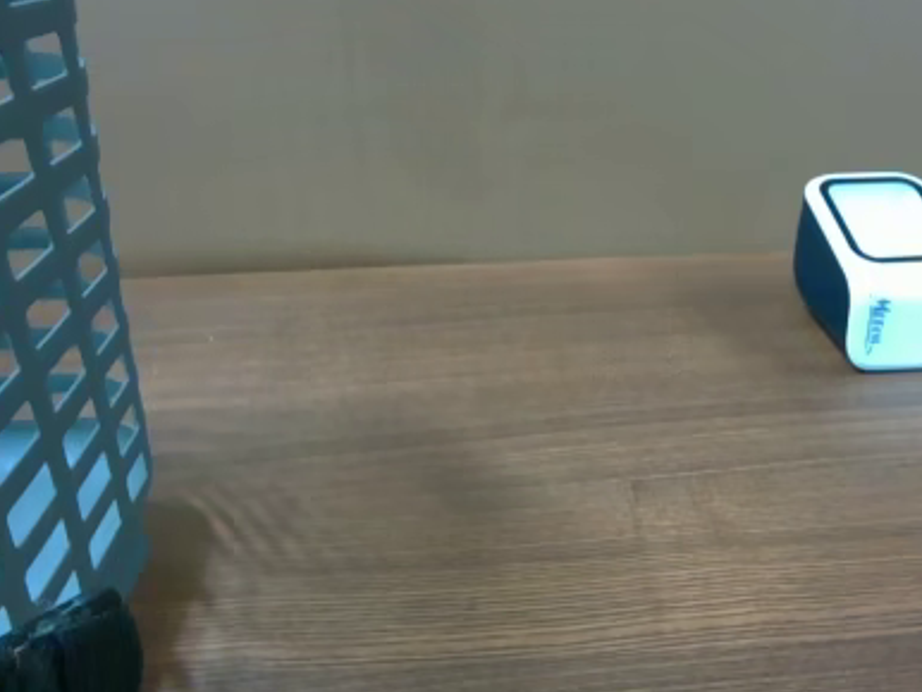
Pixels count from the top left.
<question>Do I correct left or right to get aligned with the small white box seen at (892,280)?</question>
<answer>With the gripper as reference, the small white box sits to the right.</answer>
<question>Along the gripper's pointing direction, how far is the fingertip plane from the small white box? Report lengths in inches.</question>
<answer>Only counting the approach direction, the small white box is forward of the fingertip plane by 13.8 inches.</answer>
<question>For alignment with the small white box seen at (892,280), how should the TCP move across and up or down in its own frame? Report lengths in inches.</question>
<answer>To line the gripper up with the small white box seen at (892,280) in its own frame, it should move 7.9 inches right and 3.4 inches down.</answer>
